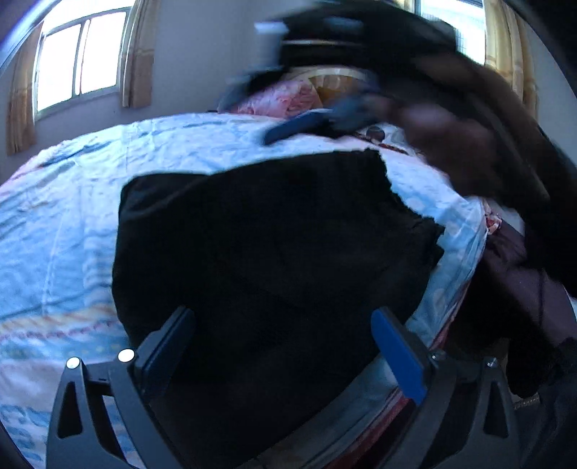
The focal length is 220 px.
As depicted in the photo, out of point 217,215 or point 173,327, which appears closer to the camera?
point 173,327

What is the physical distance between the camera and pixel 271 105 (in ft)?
3.50

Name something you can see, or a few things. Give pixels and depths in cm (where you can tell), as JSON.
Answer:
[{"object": "pink pillow", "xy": [274, 101], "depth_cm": 106.0}, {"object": "window", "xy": [76, 61]}, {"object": "blue bed", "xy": [65, 223]}]

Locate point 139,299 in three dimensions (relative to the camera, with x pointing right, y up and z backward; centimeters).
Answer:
(-8.5, -3.2, -11.0)

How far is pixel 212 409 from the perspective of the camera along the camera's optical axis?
0.08 m

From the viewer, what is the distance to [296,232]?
0.539 feet

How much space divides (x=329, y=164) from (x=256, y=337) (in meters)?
0.16

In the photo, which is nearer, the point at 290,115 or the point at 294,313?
the point at 294,313

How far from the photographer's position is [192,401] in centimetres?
8.5

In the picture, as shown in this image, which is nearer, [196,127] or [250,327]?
[250,327]

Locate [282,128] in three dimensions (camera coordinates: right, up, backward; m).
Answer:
(0.001, 0.101, -0.169)

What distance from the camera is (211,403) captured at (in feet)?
0.28

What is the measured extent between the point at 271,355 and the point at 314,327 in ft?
0.10

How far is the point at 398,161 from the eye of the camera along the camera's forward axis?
0.48 meters

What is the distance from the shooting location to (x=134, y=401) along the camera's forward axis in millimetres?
37

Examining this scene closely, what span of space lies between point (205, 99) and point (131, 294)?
2458mm

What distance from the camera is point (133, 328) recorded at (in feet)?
0.34

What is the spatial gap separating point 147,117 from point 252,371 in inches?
92.87
